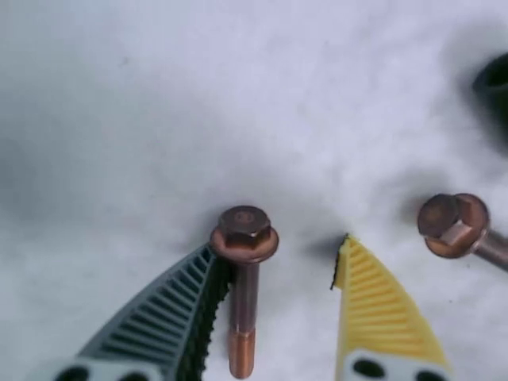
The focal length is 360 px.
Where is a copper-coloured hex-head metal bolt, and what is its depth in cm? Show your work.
Location: (454, 221)
Edge pixels: (460, 256), (472, 195)
Apparent size = sqrt((472 - 460)^2 + (256 - 195)^2) = 62 px
True size ≈ 1.7 cm
Distance = focal length * true size / apparent size = 360 * 1.7 / 62 = 9.9 cm
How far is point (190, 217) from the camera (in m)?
0.106
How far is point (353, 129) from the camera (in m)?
0.091
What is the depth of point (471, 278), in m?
0.116
